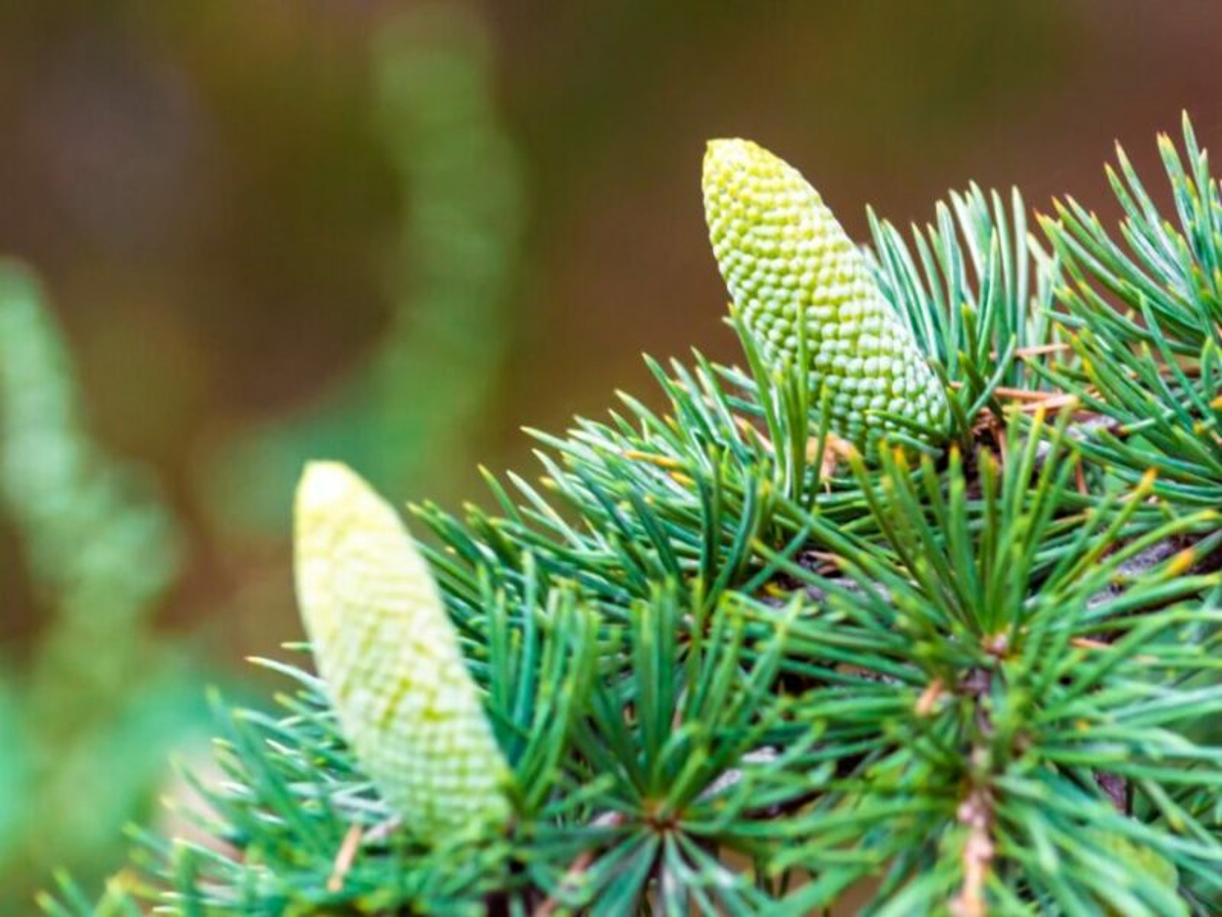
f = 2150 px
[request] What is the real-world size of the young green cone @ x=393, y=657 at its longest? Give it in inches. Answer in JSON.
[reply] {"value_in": 1.4}
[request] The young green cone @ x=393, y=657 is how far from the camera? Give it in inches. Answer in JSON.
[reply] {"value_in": 7.6}
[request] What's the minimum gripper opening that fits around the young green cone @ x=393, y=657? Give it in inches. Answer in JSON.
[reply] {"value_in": 0.5}
